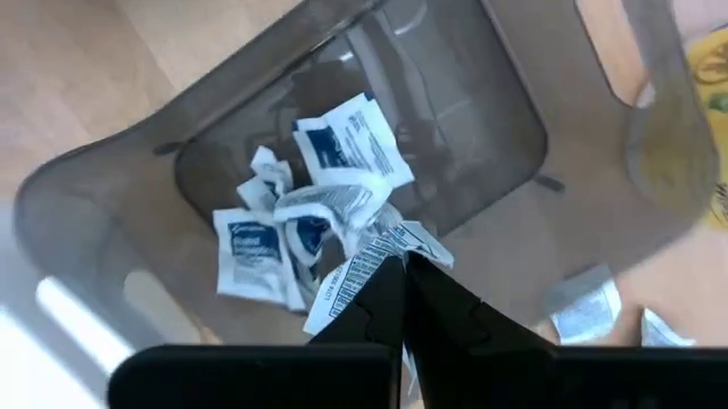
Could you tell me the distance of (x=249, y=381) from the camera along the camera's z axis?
0.114 feet

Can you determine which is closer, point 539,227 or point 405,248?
point 405,248

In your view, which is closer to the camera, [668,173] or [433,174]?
[668,173]

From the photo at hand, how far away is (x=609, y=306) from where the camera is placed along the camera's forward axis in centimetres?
23.0

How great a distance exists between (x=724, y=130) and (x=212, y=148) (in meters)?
0.201

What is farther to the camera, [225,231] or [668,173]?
[225,231]

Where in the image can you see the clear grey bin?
(478,102)

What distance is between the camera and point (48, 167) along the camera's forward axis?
175mm

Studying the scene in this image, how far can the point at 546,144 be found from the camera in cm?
19.6

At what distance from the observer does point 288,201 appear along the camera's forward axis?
0.575ft

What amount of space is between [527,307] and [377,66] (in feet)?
0.558

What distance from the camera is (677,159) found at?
0.133m

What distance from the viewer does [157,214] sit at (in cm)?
18.7

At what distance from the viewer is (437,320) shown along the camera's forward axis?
0.070 meters

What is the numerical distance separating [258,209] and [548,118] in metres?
0.157

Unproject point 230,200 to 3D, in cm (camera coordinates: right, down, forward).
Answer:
(-6.9, -0.3, 18.8)

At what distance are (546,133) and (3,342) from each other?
0.788 feet

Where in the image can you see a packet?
(364, 267)

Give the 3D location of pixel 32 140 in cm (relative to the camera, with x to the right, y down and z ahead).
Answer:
(-15.6, -3.1, 17.1)
